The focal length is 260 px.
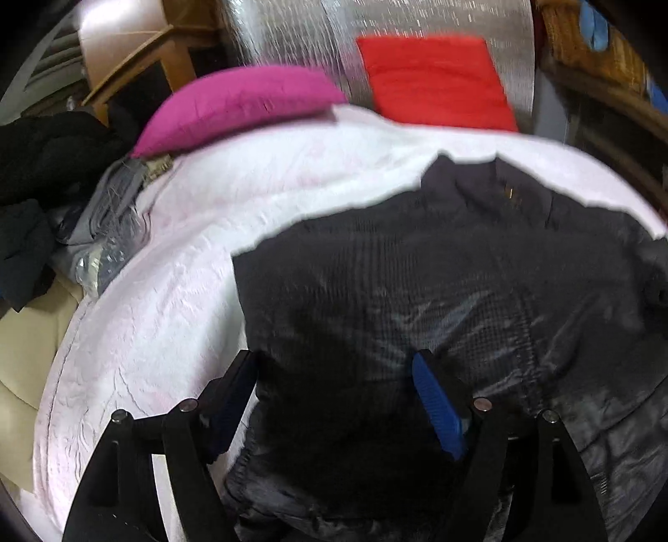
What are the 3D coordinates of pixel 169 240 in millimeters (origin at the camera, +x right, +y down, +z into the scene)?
(-266, -73, 352)

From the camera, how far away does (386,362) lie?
0.128 metres

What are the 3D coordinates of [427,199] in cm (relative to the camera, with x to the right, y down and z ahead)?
(9.1, -8.3, 22.5)

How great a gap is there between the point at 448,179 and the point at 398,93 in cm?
40.6

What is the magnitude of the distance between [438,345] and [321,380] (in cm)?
6.4

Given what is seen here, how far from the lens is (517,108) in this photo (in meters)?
0.519

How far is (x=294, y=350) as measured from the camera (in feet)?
0.434

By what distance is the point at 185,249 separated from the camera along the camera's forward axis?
30.0 centimetres

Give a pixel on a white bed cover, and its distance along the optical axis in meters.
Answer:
(175, 300), 0.232 meters

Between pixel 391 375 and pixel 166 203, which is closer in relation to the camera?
pixel 391 375

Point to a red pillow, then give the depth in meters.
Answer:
(434, 79), 0.437 meters

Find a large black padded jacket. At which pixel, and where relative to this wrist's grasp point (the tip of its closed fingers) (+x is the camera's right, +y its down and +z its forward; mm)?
[439, 284], offset (63, -36, 12)

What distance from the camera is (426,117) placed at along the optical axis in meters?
0.453

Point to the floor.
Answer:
(25, 334)

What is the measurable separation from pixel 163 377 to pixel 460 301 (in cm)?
23.0

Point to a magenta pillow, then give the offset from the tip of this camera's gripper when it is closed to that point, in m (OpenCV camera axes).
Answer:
(238,104), offset (-0.141, -0.306, 0.165)

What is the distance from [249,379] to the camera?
0.339ft

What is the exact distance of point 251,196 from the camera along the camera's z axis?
36.8cm

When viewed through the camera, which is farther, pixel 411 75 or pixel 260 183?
pixel 411 75

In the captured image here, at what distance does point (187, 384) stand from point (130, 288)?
227mm

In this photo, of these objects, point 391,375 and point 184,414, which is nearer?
point 184,414

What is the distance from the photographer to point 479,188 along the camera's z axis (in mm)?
220
